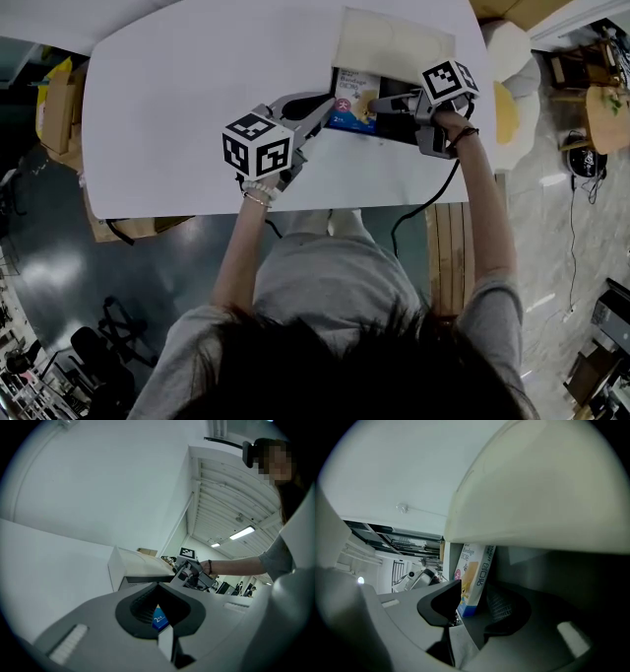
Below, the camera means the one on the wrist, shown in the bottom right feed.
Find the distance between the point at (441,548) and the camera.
99.1 cm.
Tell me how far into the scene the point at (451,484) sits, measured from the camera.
39.5 cm.
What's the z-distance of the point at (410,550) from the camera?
250.4 cm.
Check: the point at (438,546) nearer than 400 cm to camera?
Yes.
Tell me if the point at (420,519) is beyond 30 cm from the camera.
Yes.
